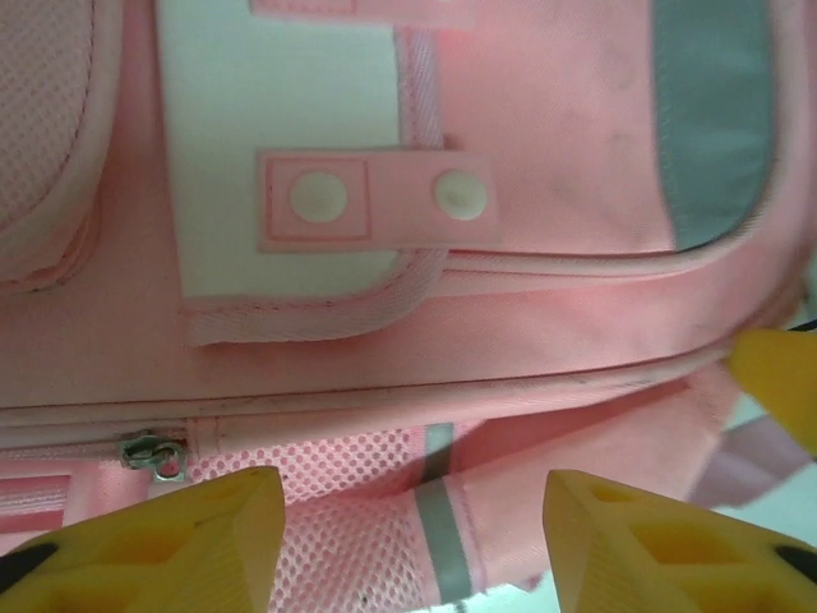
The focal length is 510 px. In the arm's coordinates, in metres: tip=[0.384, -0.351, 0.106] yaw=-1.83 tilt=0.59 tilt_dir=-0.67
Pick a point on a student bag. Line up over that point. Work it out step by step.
Student bag: at (549, 153)
Where the gripper would land: (379, 456)
Offset right in the picture ≈ 0.044 m
Offset up in the picture ≈ 0.077 m
Picture right, in the arm's axes = (cos(yaw), sin(yaw)) = (cos(-1.83), sin(-1.83)) = (-0.256, -0.967)
Picture up, in the arm's axes = (-sin(yaw), cos(yaw)) = (0.967, -0.256)
Move = offset right × picture right + offset up × picture up = 0.044 × (-0.256, -0.967) + 0.077 × (0.967, -0.256) = (0.063, -0.062) m
New position = tip + move = (0.384, -0.351) + (0.063, -0.062) = (0.447, -0.413) m
Length of the move = √(0.063² + (-0.062)²) = 0.088 m
Lined up before moving (within 0.02 m)? 0.088 ≥ 0.02, so no
